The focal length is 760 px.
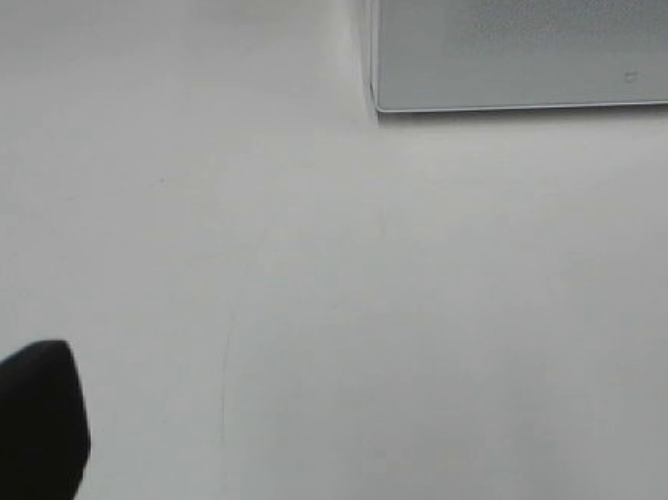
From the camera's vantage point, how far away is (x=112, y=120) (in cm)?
54.8

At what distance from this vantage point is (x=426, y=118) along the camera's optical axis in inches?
21.33

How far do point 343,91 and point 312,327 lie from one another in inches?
8.28

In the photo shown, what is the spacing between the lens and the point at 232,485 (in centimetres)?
37.5

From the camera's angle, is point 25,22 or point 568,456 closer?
point 568,456

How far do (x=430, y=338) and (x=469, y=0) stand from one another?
0.679 ft

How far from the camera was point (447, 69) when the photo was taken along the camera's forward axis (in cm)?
49.8

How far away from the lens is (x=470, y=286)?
44.6cm

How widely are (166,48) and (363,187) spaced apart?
8.45 inches

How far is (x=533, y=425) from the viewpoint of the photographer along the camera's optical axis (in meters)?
0.389

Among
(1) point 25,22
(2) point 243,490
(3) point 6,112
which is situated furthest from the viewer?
(1) point 25,22

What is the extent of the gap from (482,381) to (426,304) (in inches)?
2.27

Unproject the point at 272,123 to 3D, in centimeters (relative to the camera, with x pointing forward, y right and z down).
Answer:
(54.3, -4.4, -9.1)

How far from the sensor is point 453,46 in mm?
484

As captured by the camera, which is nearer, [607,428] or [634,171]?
[607,428]

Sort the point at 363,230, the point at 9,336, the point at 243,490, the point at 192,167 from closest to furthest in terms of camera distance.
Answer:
the point at 243,490 < the point at 9,336 < the point at 363,230 < the point at 192,167

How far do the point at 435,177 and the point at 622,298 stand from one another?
5.67 inches

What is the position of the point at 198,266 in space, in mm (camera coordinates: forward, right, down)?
(462, -81, 10)

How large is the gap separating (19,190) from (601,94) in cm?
39.7

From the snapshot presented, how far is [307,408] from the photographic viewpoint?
0.399m

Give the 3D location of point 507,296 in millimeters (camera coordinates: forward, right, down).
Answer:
(441, 102, 28)

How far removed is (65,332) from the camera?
434 millimetres

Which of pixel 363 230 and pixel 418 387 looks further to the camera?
pixel 363 230
